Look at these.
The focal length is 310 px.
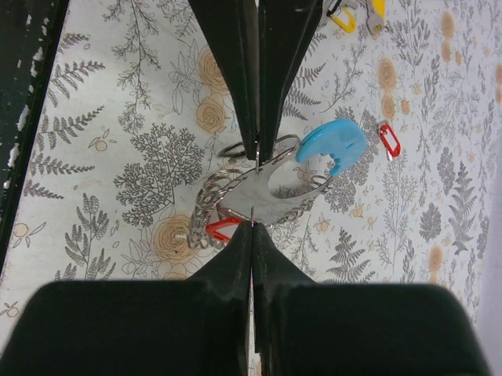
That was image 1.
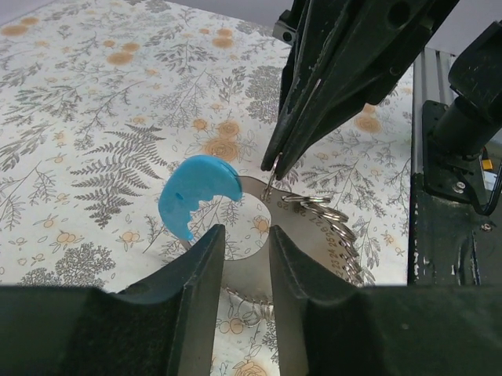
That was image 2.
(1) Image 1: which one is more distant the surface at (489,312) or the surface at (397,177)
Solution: The surface at (489,312)
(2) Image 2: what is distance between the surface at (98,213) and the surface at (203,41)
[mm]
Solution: 386 millimetres
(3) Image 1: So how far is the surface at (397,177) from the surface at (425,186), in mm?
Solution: 72 millimetres
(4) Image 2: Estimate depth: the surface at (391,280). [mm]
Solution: 292 millimetres
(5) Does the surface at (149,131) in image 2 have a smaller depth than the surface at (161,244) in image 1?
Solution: Nope
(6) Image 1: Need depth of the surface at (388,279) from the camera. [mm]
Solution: 405 millimetres
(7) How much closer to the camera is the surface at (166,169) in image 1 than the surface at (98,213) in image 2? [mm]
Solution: 67 millimetres
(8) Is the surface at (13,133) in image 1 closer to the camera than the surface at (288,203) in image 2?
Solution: Nope
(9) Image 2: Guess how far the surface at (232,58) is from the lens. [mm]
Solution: 522 millimetres
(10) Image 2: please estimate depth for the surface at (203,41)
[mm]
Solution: 549 millimetres
